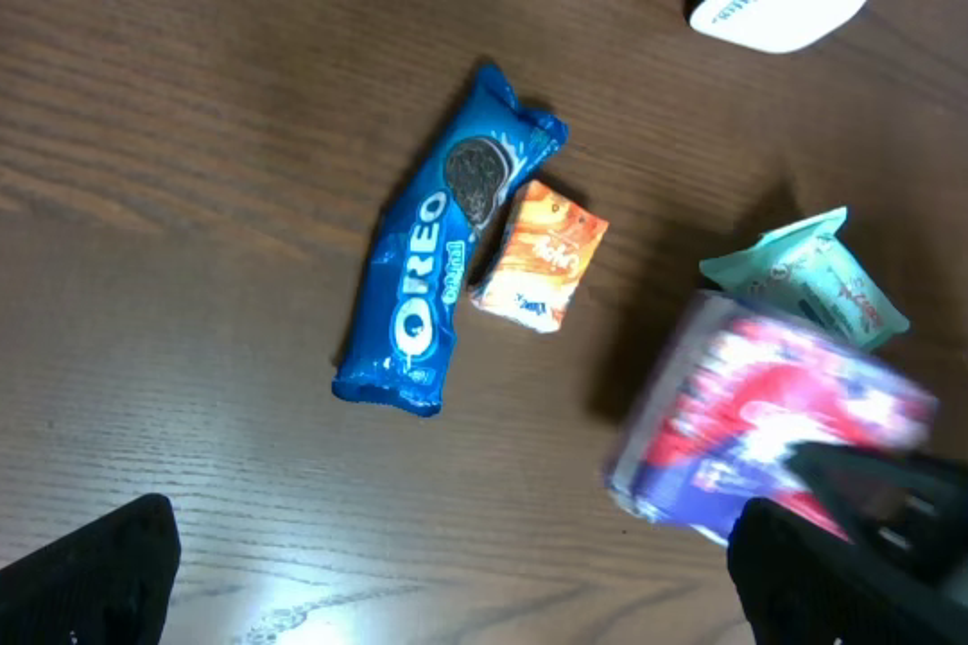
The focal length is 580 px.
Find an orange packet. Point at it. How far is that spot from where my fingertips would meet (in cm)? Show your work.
Where the fingertips would meet: at (446, 529), depth ≈ 9.5 cm
Orange packet: at (551, 239), depth ≈ 31.5 cm
Forward = object depth − fingertip depth = 31.5 − 9.5 = 22.0 cm
Right of the fingertips ≈ 5.4 cm
Down from the fingertips ≈ -8.0 cm
Distance = √(forward² + right² + down²) = √(22.0² + 5.4² + (-8.0)²) = 24.0 cm
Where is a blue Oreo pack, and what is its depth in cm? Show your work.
Pixel: (501, 140)
Opposite edges: (370, 402), (513, 95)
Size in pixels = √((513 − 370)² + (402 − 95)²) = 339 px
Physical size ≈ 18.6 cm
Distance from the camera = focal length × physical size / size in pixels = 580 × 18.6 / 339 = 31.8 cm
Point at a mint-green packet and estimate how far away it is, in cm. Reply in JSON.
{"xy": [798, 271], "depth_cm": 35.5}
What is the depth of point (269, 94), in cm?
30.1
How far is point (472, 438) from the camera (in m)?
0.349
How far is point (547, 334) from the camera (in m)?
0.357
